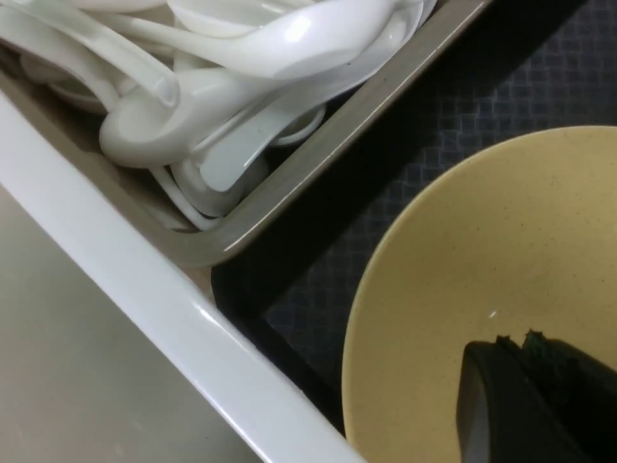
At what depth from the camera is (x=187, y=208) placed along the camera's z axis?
0.284 metres

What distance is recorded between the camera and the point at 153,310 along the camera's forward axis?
17.7 cm

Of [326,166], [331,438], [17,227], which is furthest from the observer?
[17,227]

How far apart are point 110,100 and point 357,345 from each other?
0.513 ft

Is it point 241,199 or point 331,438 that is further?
point 241,199

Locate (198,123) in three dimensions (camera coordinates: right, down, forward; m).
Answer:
(-0.050, -0.049, 0.262)

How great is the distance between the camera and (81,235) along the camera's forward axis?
0.598ft

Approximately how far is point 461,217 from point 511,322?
0.071m

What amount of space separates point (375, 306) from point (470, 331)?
74 mm

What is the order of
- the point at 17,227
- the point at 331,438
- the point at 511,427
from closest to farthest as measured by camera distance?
the point at 511,427 → the point at 331,438 → the point at 17,227

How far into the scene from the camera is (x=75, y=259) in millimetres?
181

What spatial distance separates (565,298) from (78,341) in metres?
0.251

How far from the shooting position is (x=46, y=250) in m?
0.325

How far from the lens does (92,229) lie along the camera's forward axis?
0.183 meters

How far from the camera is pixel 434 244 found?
0.255 m

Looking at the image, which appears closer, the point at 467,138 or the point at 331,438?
the point at 331,438

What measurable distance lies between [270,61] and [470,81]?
0.518ft

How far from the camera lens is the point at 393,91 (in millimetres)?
237

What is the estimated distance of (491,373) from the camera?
3.97 inches

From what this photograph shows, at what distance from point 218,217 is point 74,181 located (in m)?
0.101

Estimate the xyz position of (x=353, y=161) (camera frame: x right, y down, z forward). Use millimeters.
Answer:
(26, -40, 334)

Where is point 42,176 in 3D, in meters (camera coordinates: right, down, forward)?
(-0.086, -0.018, 0.186)

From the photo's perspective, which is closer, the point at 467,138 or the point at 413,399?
the point at 413,399
